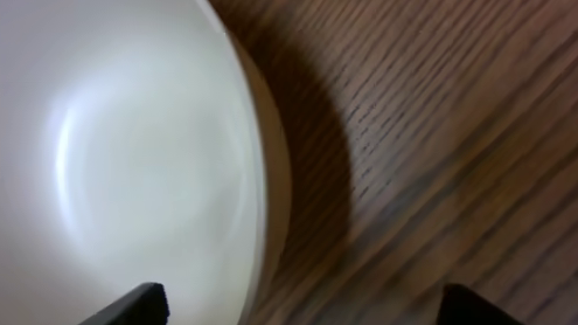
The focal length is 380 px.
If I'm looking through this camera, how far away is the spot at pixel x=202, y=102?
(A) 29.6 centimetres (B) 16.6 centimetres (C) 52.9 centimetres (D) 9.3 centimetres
B

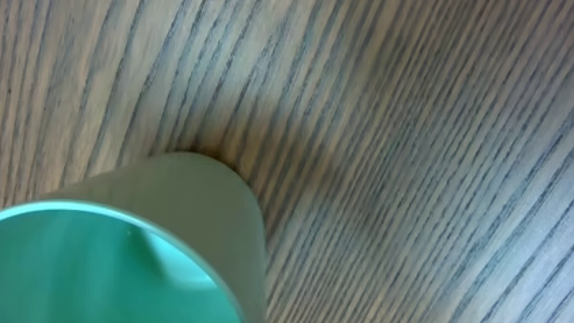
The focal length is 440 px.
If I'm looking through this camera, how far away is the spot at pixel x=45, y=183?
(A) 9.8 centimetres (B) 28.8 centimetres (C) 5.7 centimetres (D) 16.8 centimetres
D

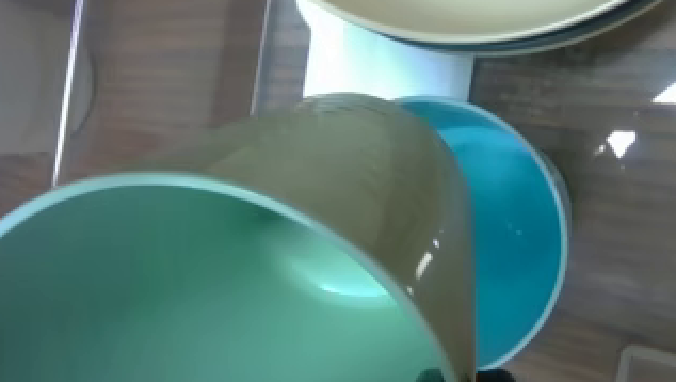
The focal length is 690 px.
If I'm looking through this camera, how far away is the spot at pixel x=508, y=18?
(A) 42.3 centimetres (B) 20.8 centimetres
B

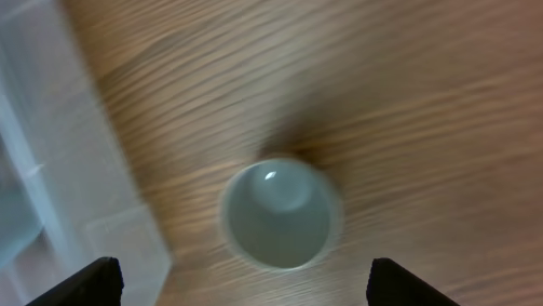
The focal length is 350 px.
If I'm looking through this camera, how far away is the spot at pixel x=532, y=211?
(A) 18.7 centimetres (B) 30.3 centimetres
B

